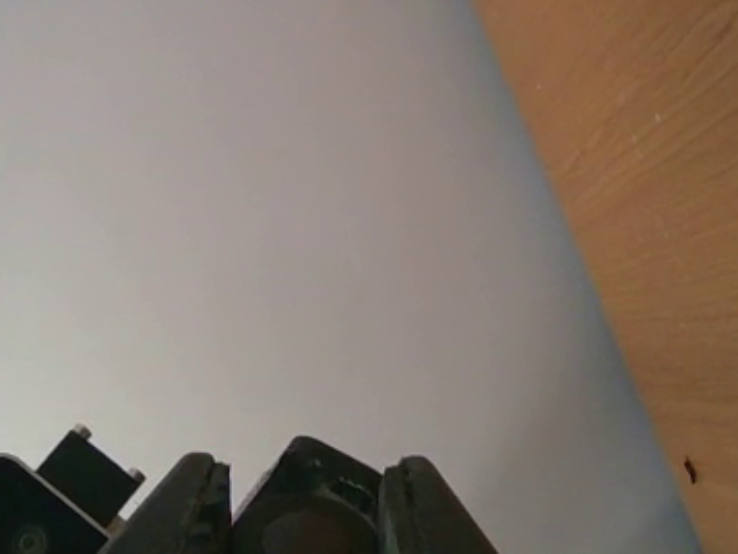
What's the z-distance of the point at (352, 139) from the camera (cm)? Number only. 68.7
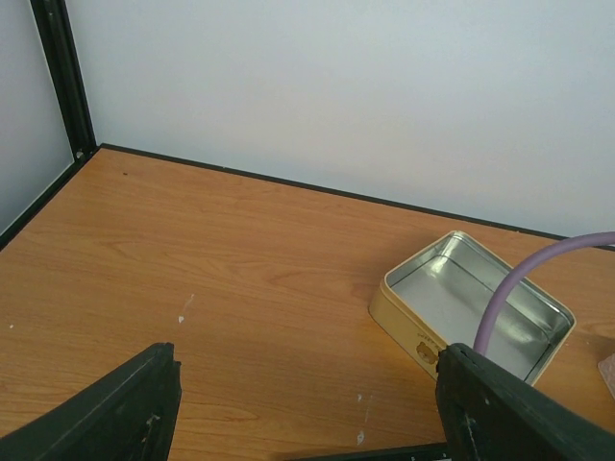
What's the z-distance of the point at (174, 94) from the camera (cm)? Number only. 57.8
